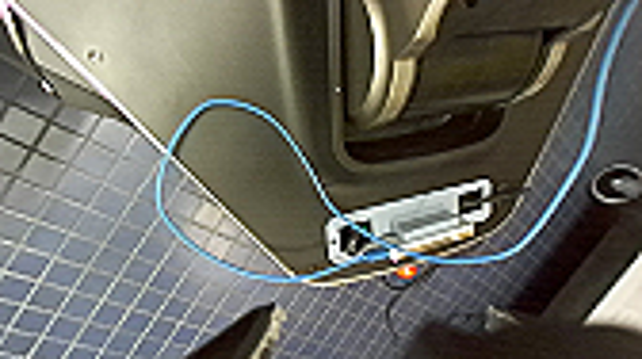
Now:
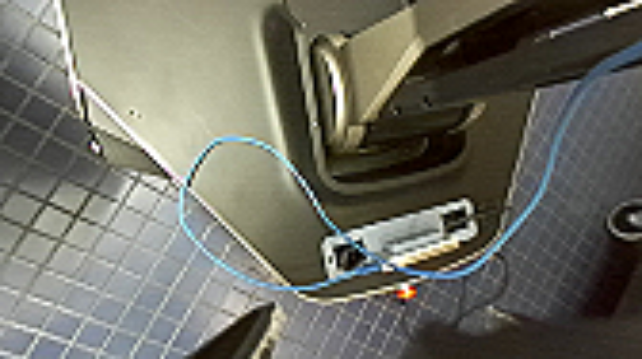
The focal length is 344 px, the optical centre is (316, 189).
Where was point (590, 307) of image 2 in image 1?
[553, 260]
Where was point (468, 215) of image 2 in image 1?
[484, 196]
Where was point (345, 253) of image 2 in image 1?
[351, 235]
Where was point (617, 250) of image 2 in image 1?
[591, 209]
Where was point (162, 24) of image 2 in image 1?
out of view
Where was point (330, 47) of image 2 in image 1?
out of view
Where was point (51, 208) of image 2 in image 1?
[2, 139]
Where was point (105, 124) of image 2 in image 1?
[55, 64]
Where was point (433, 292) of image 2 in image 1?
hidden
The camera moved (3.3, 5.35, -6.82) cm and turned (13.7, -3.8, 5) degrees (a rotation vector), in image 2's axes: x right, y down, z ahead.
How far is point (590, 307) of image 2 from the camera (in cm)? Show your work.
In image 1: (553, 260)
Lens distortion: small
Corrected for the turn = (553, 260) rotated by (-13.7, 3.8, -5) degrees = (619, 333)
Parallax in x = 619 − 590 = 29 px
Pixels from centre = 619 − 316 = 303 px
Depth = (focal length × move right − pixels from centre × move ahead) / parallax = (344 × 3.3 − 303 × (-6.82)) / 29 = (1135.2 − (-2066.46)) / 29 = 3201.66 / 29 = 110.4 cm
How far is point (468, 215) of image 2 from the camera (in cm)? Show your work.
In image 1: (484, 196)
Lens distortion: small
Corrected for the turn = (484, 196) rotated by (-13.7, 3.8, -5) degrees = (523, 265)
Parallax in x = 523 − 468 = 55 px
Pixels from centre = 523 − 316 = 207 px
Depth = (focal length × move right − pixels from centre × move ahead) / parallax = (344 × 3.3 − 207 × (-6.82)) / 55 = (1135.2 − (-1411.74)) / 55 = 2546.94 / 55 = 46.3 cm
